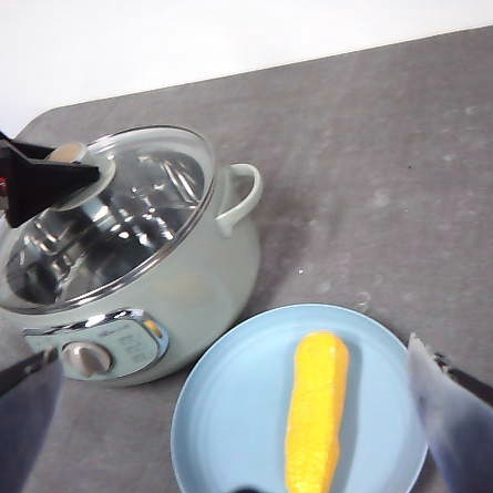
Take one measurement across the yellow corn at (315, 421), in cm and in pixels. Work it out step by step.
Physical size ≈ 3.8 cm
Edges: (287, 418), (340, 424)
Size in the image = √((340 - 287)² + (424 - 418)²) = 53 px
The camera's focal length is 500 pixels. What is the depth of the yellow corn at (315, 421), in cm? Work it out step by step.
Distance from the camera = focal length × physical size / size in the image = 500 × 3.8 / 53 = 35.8 cm
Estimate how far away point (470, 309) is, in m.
0.409
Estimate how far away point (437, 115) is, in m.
0.591
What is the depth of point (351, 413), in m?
0.381
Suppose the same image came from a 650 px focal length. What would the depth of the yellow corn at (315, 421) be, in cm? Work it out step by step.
Distance from the camera = focal length × physical size / size in the image = 650 × 3.8 / 53 = 46.6 cm
